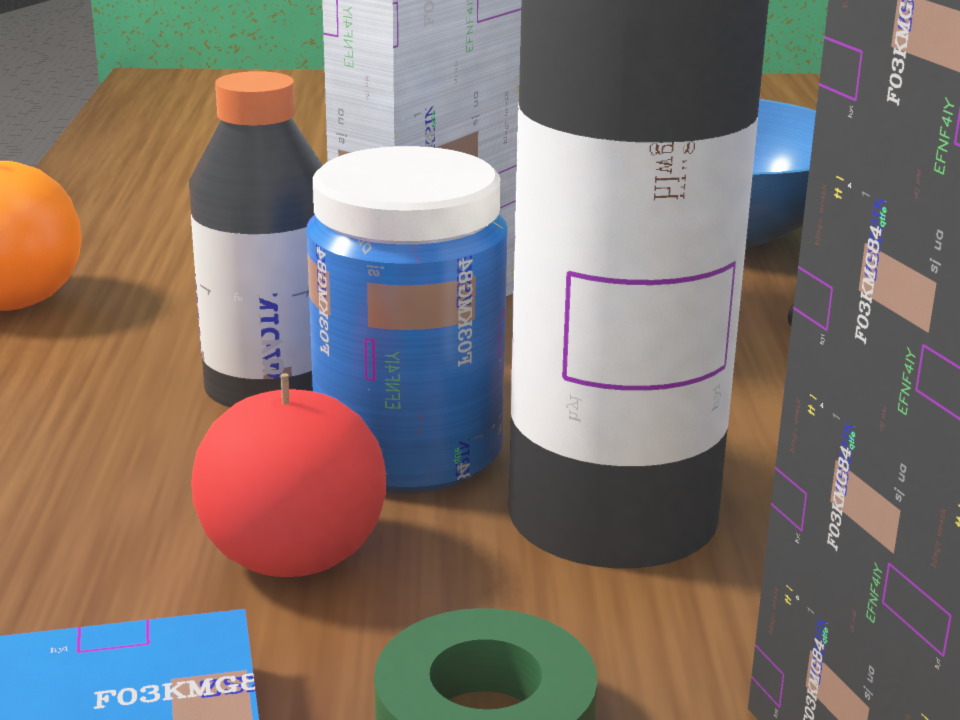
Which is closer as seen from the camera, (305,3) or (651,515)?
(651,515)

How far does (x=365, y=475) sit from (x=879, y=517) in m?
0.178

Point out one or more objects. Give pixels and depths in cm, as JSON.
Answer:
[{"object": "jar", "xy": [412, 307], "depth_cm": 51.0}]

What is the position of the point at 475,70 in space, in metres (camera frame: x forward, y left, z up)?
(0.644, 0.002, 0.125)

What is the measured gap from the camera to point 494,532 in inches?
20.66

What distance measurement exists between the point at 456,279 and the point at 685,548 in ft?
0.398

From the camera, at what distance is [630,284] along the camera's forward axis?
460 millimetres

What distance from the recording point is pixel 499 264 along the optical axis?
0.527 metres

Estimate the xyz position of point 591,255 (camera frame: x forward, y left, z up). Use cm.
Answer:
(45.9, -3.4, 3.2)

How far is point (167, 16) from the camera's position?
1.075m

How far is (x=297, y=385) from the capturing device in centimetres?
60.4

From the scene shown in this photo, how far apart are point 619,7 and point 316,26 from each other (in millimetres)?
688

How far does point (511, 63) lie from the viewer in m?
0.665

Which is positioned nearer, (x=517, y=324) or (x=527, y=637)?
(x=527, y=637)

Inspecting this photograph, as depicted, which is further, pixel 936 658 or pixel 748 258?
pixel 748 258

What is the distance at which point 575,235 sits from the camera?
1.507 ft

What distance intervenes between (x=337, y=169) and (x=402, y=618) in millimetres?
162

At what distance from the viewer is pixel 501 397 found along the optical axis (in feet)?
1.825
